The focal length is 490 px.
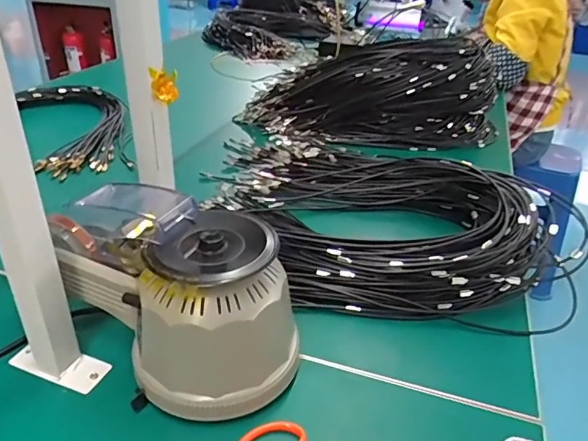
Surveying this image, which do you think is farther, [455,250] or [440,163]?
[440,163]

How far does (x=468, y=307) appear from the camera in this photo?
578 mm

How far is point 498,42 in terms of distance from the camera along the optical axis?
1427 mm

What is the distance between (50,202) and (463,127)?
2.798 feet

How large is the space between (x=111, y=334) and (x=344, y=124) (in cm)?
71.2

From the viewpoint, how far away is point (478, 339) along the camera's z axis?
1.828 ft

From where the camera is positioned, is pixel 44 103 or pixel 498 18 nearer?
pixel 44 103

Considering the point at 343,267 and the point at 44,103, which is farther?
the point at 44,103

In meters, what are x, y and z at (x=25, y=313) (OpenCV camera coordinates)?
(-0.243, 0.084, 0.438)

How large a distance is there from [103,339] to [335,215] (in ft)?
1.369

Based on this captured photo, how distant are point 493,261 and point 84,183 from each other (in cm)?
68.5

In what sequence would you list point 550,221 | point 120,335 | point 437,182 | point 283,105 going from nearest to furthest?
1. point 120,335
2. point 550,221
3. point 437,182
4. point 283,105

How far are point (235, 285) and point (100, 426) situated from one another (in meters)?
0.182

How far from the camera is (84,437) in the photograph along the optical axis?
1.397ft

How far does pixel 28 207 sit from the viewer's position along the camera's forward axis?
0.392m

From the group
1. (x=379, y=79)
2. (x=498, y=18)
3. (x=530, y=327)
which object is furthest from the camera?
(x=498, y=18)

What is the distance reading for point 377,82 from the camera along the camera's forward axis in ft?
3.335

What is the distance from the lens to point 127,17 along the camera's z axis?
1.573 feet

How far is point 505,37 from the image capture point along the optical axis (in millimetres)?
1395

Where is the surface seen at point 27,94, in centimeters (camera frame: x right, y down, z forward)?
(-65.4, -30.9, 119.1)

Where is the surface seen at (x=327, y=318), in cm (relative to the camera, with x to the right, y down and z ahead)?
(3.9, 11.5, 57.3)

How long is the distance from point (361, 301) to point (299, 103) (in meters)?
0.666

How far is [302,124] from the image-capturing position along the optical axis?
1092 mm
